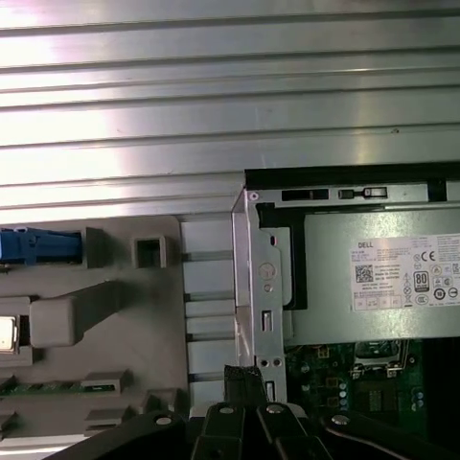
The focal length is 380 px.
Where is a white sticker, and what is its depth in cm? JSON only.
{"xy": [432, 270], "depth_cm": 22.2}
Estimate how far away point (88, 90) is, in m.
0.38
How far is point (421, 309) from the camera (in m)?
0.22
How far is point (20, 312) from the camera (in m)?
0.36
